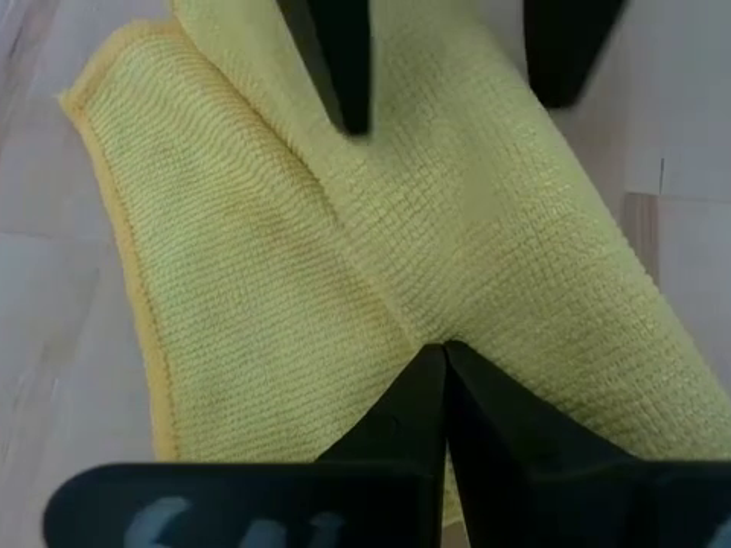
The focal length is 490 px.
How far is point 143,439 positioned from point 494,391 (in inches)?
3.53

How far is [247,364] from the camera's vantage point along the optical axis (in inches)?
4.79

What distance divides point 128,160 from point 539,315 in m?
0.117

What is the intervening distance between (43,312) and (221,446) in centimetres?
6.3

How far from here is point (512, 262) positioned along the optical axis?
3.91 inches

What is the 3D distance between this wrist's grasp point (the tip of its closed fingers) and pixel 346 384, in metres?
0.023

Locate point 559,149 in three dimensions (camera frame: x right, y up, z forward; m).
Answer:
(0.041, 0.026, 0.101)

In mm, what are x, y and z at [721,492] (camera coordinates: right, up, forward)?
(25, -16, 33)

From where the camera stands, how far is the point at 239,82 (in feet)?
0.432

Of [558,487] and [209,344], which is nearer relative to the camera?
[558,487]

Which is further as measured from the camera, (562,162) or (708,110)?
(708,110)

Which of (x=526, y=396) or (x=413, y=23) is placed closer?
(x=526, y=396)

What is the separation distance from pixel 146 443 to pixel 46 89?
0.113 metres

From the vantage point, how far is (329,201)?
121 mm

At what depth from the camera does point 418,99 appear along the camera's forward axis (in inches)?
4.37

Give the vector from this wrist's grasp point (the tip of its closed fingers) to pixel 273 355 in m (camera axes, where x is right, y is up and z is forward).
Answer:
(-0.039, 0.001, 0.013)

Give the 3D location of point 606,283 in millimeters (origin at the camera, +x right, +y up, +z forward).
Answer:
(46, -2, 92)

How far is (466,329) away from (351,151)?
1.91 inches

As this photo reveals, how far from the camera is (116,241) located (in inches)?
5.40

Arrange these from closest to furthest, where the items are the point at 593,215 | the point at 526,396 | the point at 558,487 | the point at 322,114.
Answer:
the point at 558,487 < the point at 526,396 < the point at 593,215 < the point at 322,114

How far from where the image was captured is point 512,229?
9.9 cm

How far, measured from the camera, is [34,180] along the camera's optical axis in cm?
14.9

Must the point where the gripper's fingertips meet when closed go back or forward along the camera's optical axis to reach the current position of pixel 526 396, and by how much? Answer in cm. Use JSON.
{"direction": "back", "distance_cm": 3.3}

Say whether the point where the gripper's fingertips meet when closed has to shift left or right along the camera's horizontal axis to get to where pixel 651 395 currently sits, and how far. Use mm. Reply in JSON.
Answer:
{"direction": "right", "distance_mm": 36}

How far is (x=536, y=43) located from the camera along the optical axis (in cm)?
9.4

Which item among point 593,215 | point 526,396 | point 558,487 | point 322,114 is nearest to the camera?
point 558,487
